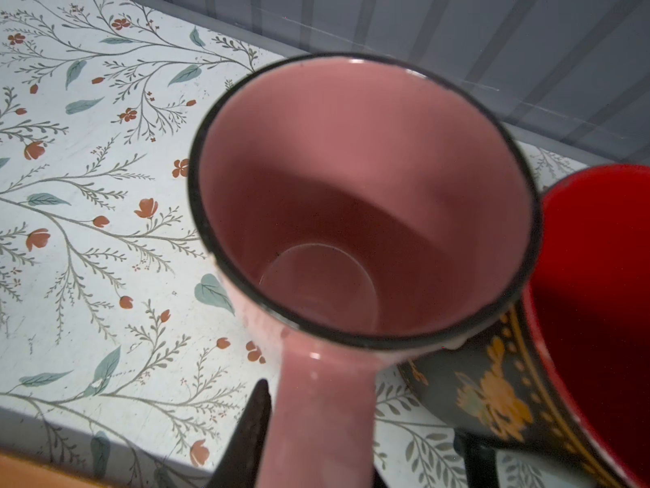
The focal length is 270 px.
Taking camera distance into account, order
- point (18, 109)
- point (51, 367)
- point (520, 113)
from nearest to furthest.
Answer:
point (51, 367) → point (18, 109) → point (520, 113)

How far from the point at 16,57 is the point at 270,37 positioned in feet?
0.782

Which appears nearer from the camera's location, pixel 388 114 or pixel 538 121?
pixel 388 114

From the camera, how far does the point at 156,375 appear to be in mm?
158

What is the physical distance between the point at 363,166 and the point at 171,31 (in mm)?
271

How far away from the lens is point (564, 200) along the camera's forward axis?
0.110m

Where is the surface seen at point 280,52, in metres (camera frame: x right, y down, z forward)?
(-0.046, -0.178, 0.264)

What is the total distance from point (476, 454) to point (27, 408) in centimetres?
24.7

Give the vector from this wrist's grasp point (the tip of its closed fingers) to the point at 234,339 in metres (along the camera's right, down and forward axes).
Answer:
(-0.048, 0.009, 0.077)

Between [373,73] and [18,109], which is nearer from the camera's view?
[373,73]

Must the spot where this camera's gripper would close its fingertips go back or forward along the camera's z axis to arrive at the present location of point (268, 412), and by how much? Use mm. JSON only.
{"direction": "back", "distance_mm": 25}

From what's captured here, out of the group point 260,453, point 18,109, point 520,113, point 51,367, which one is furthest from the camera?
point 520,113

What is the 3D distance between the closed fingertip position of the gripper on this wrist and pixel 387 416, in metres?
0.104

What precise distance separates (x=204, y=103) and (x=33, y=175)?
0.140m

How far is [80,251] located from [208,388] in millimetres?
126

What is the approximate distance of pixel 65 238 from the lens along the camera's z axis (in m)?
0.174

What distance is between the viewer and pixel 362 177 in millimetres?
116

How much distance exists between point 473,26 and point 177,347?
322mm

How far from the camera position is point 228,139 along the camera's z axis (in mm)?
76

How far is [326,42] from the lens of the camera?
28.1 centimetres

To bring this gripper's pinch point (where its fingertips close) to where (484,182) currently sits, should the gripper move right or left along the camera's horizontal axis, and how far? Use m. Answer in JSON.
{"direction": "right", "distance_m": 0.058}

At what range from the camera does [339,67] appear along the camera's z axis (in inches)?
3.38

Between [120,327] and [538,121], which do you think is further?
[538,121]

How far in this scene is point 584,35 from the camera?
0.728 ft

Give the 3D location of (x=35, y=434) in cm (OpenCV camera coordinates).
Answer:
(-16.2, 10.0, 13.8)

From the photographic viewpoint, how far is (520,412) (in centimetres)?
9.5

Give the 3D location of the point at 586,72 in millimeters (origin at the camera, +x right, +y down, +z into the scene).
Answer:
(209, -130, 241)
